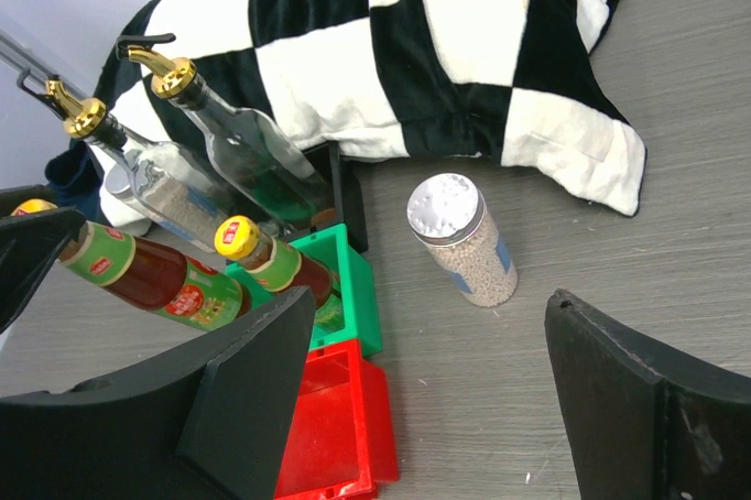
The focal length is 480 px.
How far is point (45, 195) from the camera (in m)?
0.309
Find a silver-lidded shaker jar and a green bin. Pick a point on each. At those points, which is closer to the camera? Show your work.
Silver-lidded shaker jar: at (464, 241), depth ≈ 35.8 cm
Green bin: at (354, 275), depth ≈ 45.1 cm
Compare the depths: 35.8 < 45.1
Closer: silver-lidded shaker jar
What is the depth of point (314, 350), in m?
0.415
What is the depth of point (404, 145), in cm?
48.0
